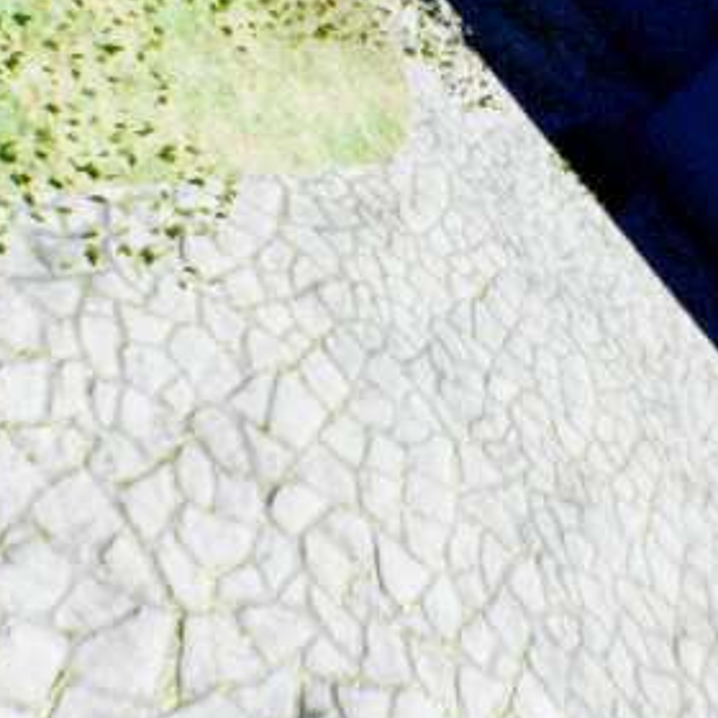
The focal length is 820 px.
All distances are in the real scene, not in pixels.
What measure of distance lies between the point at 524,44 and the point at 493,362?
26.3 feet

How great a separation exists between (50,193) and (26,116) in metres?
0.68

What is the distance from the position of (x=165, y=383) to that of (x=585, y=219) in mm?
6749

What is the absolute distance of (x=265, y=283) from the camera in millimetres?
6250

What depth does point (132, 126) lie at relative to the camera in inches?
250

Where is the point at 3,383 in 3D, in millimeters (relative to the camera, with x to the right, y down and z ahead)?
(-1780, 56, 4753)

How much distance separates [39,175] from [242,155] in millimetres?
1766

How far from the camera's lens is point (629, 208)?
11.5m

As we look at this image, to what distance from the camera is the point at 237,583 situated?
193 inches

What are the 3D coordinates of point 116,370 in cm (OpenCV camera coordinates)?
(-135, 0, 517)

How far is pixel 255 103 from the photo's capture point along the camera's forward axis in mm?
7435

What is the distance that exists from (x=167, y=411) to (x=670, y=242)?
350 inches

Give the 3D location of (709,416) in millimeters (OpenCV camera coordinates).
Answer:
(4000, 654, 9194)

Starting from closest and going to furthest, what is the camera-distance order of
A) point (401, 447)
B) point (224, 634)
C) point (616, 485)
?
point (224, 634)
point (401, 447)
point (616, 485)

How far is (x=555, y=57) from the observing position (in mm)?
13718

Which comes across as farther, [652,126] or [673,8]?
[673,8]

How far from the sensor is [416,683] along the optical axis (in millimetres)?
5200

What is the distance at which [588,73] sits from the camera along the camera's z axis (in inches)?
568

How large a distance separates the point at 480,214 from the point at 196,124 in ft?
10.9

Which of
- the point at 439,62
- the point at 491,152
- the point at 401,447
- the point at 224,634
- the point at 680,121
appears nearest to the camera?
the point at 224,634

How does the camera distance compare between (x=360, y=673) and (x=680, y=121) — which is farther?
(x=680, y=121)

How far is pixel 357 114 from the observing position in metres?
8.41

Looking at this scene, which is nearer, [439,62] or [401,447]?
[401,447]
